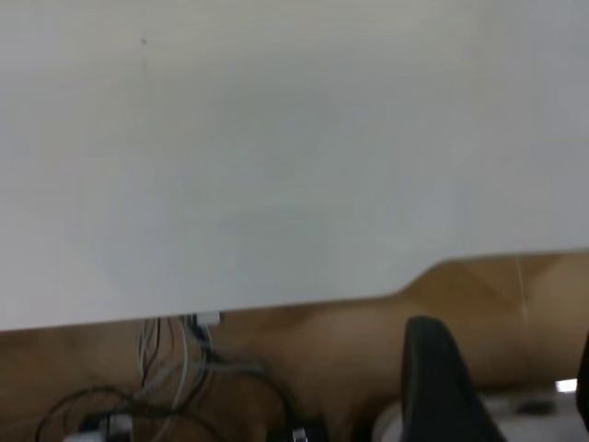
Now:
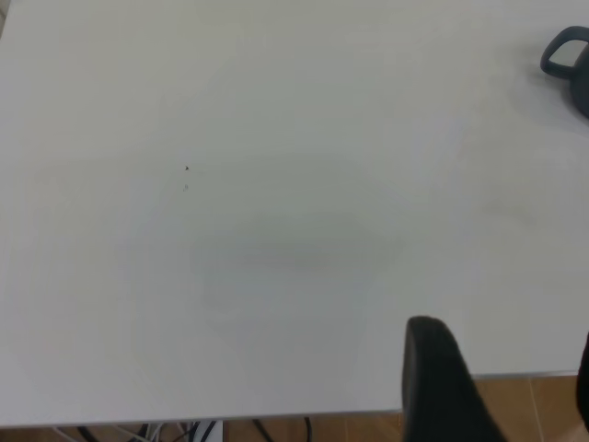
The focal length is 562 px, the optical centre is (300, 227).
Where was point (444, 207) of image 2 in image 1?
[431, 77]
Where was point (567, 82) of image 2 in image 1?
out of view
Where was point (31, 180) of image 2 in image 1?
out of view
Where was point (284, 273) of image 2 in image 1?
[262, 162]
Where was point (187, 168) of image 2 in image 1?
[144, 41]
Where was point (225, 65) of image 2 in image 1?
out of view
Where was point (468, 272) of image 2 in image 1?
[456, 149]
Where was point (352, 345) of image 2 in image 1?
[335, 234]
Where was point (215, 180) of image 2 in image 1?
[176, 56]
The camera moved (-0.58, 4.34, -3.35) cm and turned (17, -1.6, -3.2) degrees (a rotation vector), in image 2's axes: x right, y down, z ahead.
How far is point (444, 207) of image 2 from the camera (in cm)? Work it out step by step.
Match in image 1: (431, 77)
Lens distortion: small
With the camera's turn undone = (431, 77) rotated by (-17, 1.6, 3.2) degrees = (447, 254)
Disparity in y = 254 - 207 = 47 px
Pixels from centre = 254 - 227 = 27 px
Depth = (focal length * move down - pixels from centre * move ahead) / disparity = (562 * 4.34 - 27 * (-3.35)) / 47 = (2439.08 - (-90.45)) / 47 = 2529.53 / 47 = 53.8 cm
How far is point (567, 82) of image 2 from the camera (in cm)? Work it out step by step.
Match in image 1: out of view, so can't triangulate
Estimated depth ~ 59.1 cm
